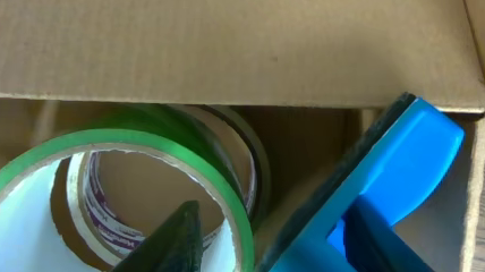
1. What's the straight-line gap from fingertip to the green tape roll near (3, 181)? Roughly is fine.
Approx. 0.08 metres.
